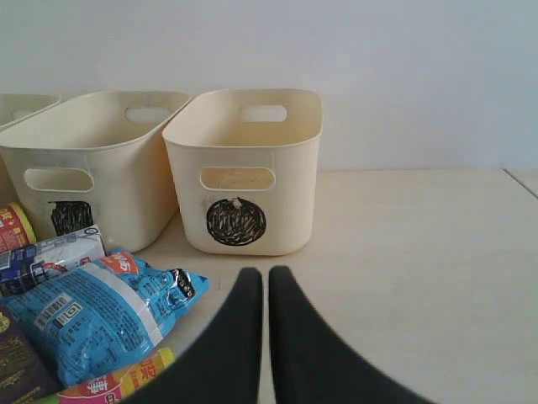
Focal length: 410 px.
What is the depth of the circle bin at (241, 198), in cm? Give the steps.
Physical size ≈ 15.6 cm
Opposite edges: (172, 172), (315, 172)
Size in pixels = 315 − 172 = 143 px
Distance from the camera = focal length × physical size ÷ size in pixels = 410 × 15.6 ÷ 143 = 44.7 cm
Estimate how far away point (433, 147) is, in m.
0.670
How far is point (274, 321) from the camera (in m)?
0.090
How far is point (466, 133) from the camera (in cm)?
65.5
